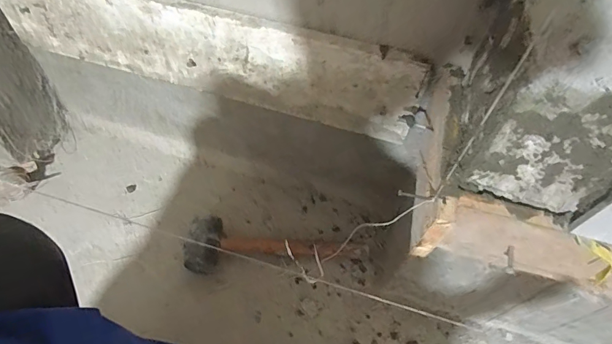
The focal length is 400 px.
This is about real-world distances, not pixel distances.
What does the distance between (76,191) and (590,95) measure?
879 mm

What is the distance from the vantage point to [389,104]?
54.9 cm

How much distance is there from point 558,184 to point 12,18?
32.30 inches

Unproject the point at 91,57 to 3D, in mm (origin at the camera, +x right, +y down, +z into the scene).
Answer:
(-368, -196, 684)

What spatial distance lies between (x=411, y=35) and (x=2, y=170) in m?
0.814

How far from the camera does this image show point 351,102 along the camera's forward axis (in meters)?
0.572

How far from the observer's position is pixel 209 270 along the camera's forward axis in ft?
2.344

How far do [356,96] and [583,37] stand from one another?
330 millimetres

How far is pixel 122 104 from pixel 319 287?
0.539m

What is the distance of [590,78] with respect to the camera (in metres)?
0.269

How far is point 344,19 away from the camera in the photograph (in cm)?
49.0

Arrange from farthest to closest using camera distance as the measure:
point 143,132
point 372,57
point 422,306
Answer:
point 143,132, point 422,306, point 372,57

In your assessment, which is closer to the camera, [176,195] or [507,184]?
[507,184]

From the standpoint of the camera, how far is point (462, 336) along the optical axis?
0.675 meters

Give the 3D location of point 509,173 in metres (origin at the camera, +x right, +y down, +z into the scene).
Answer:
(0.188, 0.001, 0.367)

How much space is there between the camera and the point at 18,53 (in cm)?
70.8

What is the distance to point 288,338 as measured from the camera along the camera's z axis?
67.5 cm

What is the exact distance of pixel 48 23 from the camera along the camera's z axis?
0.645m

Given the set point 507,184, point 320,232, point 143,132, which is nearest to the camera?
point 507,184

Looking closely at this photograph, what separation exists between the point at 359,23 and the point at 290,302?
0.474 meters

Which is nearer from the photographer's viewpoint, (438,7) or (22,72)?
(438,7)

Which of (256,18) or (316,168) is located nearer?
(256,18)

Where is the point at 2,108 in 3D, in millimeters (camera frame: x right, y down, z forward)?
(-550, -116, 725)
